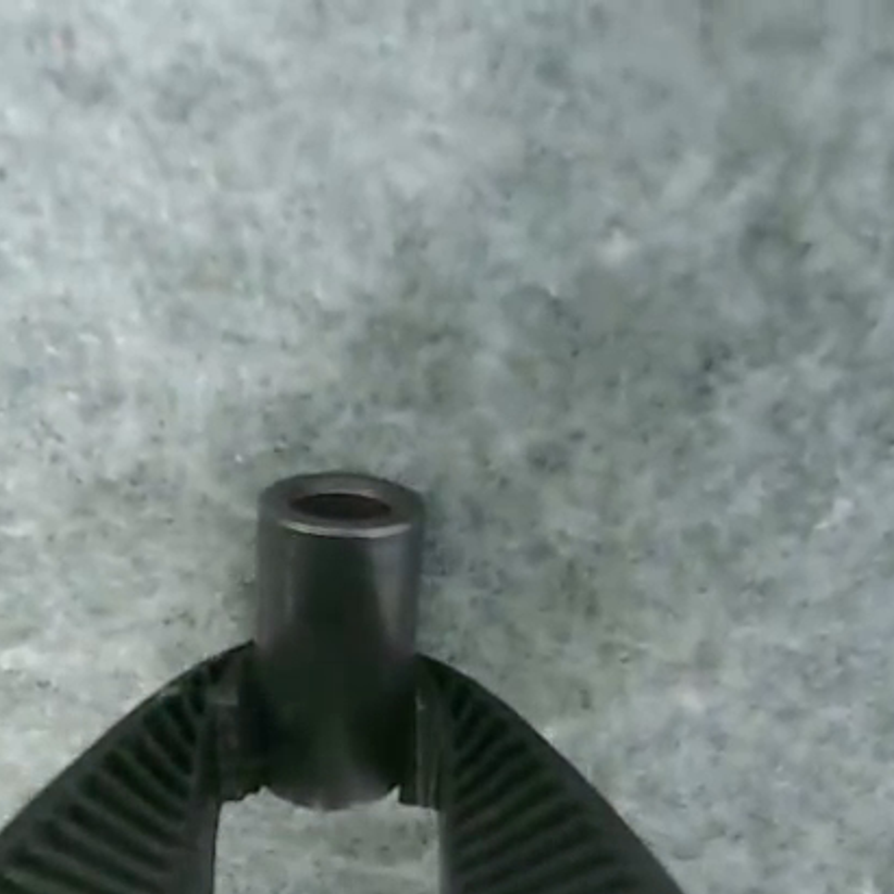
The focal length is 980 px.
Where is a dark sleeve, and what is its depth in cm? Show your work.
Pixel: (338, 599)
Endpoints: (325, 808), (340, 473)
Size in the image = sqrt((340 - 325)^2 + (808 - 473)^2) = 335 px
Actual size ≈ 4.0 cm
Distance from the camera = focal length * actual size / size in the image = 980 * 4.0 / 335 = 11.7 cm
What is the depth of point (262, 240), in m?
0.115
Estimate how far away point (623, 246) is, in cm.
11.4
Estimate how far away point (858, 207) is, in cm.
11.3
